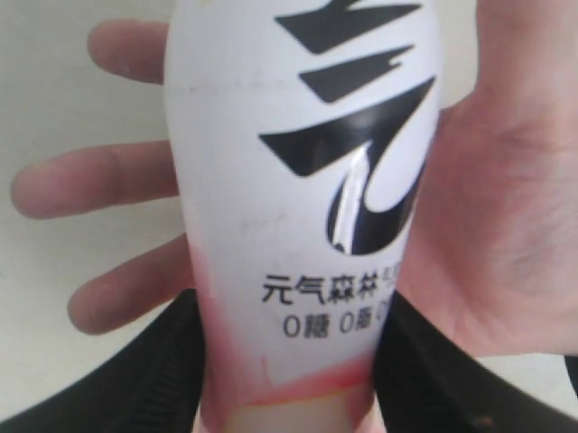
<question>I'd like to know the distance between point (501, 309) and the spot near (54, 99). (in centimeters)</question>
<answer>17.7 cm.</answer>
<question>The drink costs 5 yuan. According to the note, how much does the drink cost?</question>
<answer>The drink costs 5 yuan.</answer>
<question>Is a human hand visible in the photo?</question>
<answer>Yes, a hand is visible.</answer>
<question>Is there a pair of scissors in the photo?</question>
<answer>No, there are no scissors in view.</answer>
<question>Along the viewing direction, how far away is the spot near (54, 99) (centimeters)?</question>
<answer>18.0 cm.</answer>
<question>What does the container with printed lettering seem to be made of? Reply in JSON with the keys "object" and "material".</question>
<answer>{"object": "container with printed lettering", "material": "plastic"}</answer>
<question>Distance of point (384, 354) from camera < 5 cm? True or false?</question>
<answer>False.</answer>
